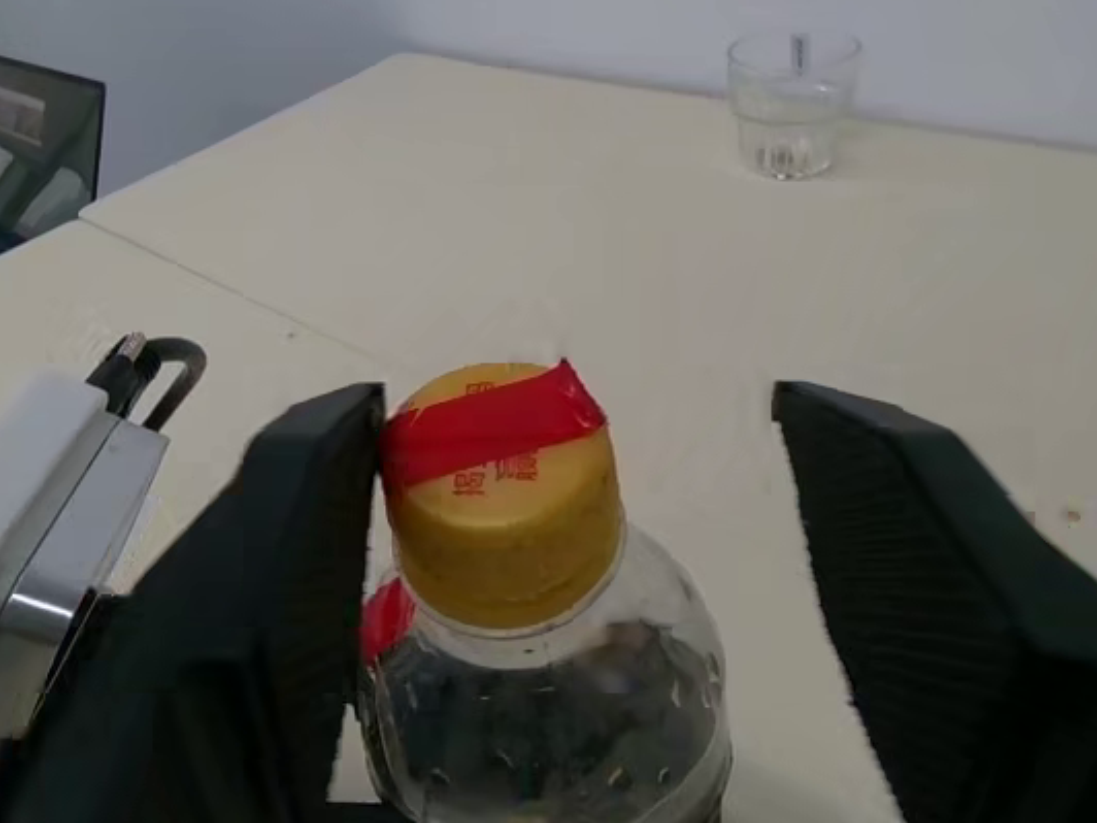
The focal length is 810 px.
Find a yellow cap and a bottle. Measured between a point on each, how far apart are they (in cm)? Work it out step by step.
Yellow cap: at (510, 541), depth: about 8.9 cm
Bottle: at (541, 650), depth: about 10.4 cm
Difference in the image plane: about 1.8 cm
Depth difference = 10.4 - 8.9 = 1.5 cm
Distance = sqrt(difference in the image plane^2 + depth difference^2) = sqrt(1.8^2 + 1.5^2) = 2.3 cm
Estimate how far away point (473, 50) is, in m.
0.80
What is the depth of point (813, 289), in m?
0.44
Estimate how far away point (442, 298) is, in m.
0.49
